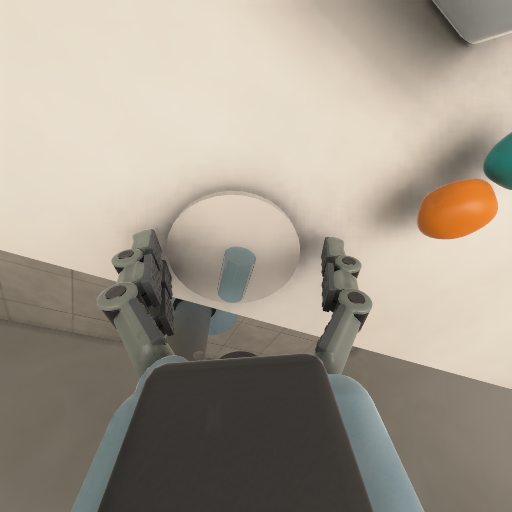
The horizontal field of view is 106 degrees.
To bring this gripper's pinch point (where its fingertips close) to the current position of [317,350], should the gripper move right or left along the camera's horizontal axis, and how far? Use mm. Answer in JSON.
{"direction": "right", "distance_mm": 33}

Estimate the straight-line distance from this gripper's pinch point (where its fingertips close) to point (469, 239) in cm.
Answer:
19.9

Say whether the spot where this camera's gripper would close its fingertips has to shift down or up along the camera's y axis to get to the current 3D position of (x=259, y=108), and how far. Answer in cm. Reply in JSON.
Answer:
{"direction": "up", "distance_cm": 7.9}

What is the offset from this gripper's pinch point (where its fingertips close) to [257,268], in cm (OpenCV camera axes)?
(1.0, 1.4, 0.9)

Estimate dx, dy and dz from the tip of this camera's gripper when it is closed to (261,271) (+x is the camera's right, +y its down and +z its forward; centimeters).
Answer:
(1.3, 1.6, 1.1)

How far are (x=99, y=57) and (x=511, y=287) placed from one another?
15.65 inches

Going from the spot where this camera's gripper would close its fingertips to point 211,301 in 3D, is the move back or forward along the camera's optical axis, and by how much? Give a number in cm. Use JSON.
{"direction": "forward", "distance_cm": 5.1}

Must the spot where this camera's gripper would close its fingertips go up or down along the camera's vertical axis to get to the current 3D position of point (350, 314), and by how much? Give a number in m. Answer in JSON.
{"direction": "down", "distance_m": 0.030}

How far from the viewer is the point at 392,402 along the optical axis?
1364 mm

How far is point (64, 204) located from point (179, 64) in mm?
116

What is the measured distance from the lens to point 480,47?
98mm

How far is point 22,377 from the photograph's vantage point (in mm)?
1112

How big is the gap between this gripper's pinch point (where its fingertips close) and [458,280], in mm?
228

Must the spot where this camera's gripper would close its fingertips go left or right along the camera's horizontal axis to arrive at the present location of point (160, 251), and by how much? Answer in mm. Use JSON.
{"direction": "left", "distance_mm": 58}

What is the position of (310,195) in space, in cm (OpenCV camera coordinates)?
(3.9, -4.3, 13.8)

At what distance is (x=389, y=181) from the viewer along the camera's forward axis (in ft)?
0.45

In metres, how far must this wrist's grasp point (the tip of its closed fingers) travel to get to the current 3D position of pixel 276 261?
0.03

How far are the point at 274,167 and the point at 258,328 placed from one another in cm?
148.9

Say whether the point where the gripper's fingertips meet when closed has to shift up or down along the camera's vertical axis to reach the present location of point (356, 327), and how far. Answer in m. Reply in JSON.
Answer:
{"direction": "down", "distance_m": 0.036}

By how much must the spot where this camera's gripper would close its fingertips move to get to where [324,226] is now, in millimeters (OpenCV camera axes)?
(63, -20, 8)
